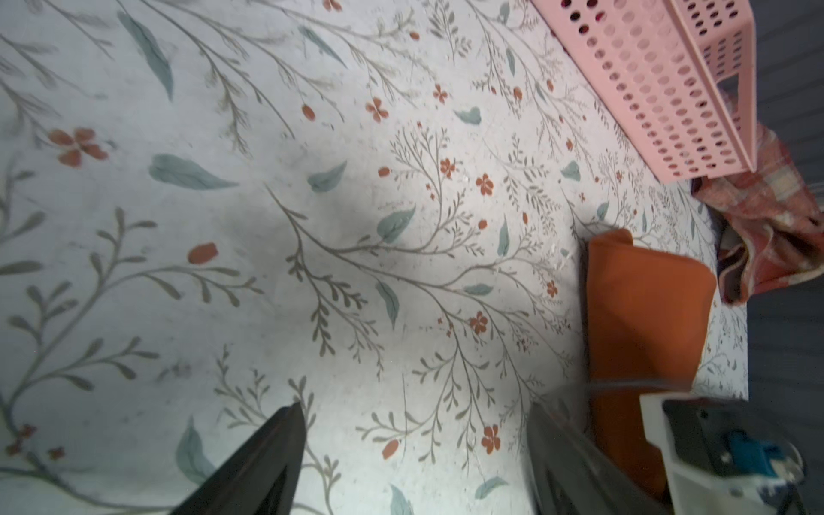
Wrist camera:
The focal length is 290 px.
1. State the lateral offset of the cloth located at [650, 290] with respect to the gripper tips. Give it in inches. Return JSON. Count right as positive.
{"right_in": 7.7}
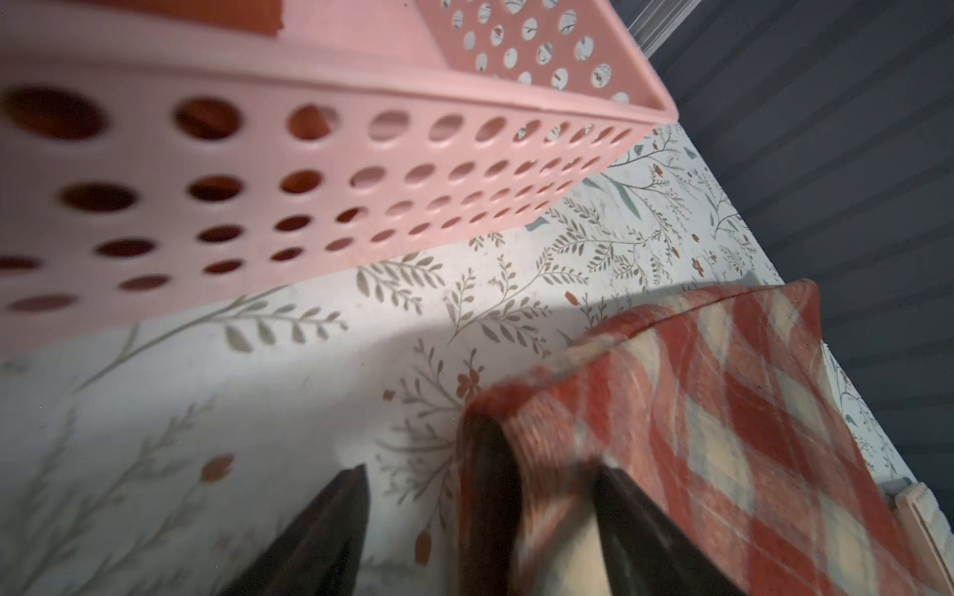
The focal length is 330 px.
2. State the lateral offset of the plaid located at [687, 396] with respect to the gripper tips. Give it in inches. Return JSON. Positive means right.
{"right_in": 4.6}
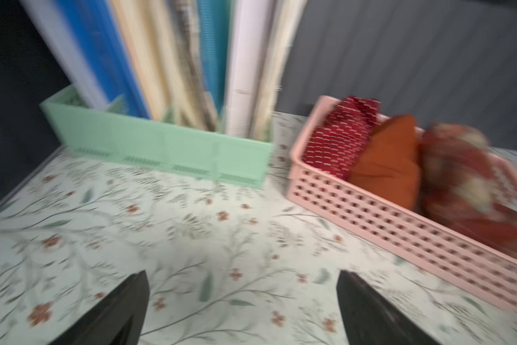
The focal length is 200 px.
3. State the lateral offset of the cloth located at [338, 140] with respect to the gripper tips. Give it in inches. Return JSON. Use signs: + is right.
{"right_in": 6.6}
